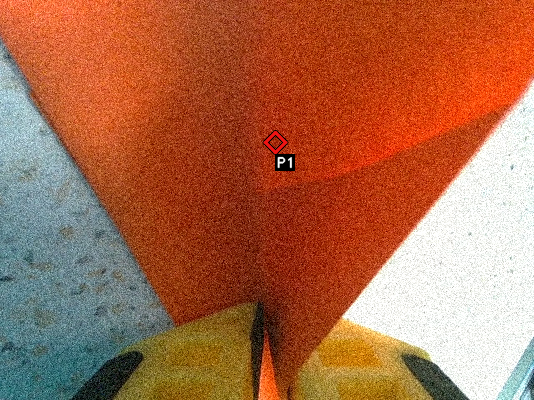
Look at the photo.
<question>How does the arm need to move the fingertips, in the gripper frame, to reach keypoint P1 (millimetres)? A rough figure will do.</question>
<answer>1 millimeter to the right, then 49 millimeters up, then 9 millimeters forward</answer>
